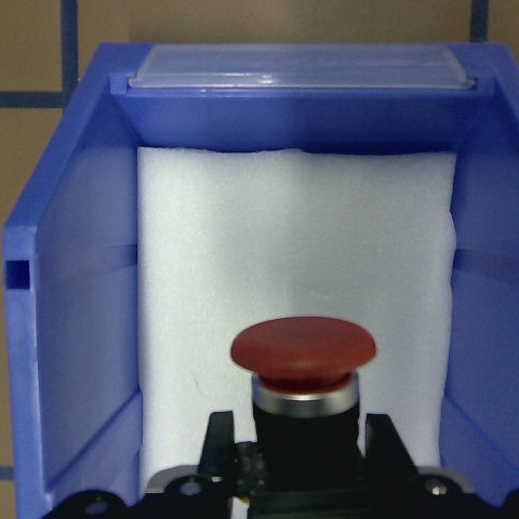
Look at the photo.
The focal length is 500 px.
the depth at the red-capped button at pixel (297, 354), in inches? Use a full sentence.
From the viewpoint of this photo, the red-capped button at pixel (297, 354) is 4.9 inches away.
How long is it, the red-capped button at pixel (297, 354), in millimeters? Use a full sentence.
End to end, the red-capped button at pixel (297, 354) spans about 37 millimeters.
